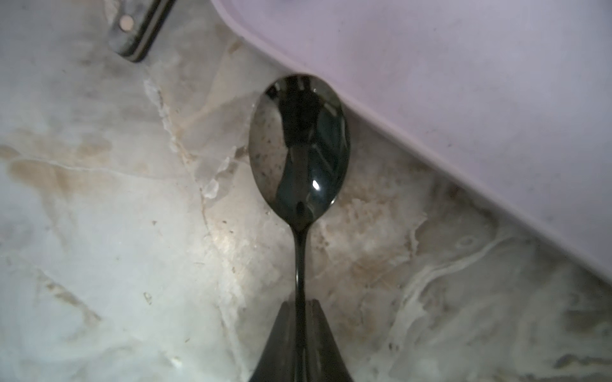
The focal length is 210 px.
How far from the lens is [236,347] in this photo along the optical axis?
9.7 cm

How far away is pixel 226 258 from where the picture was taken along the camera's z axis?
0.096 metres

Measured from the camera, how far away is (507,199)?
0.090 meters

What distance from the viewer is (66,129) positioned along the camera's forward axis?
96mm

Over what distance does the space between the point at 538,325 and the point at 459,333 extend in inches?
1.31

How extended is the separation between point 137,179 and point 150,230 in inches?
0.86

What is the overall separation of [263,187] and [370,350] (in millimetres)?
82

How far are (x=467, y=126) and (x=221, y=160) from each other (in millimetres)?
105

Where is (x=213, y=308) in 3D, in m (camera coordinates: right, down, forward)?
(-0.040, 0.050, 0.096)

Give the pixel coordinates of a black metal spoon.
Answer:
(300, 148)

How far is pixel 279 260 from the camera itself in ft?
0.311

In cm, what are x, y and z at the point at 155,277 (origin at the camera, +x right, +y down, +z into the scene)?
(-6.6, 3.7, 9.7)

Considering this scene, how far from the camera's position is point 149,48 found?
0.306ft

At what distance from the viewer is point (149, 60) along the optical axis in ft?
0.308

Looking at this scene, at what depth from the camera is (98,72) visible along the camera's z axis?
0.095 m
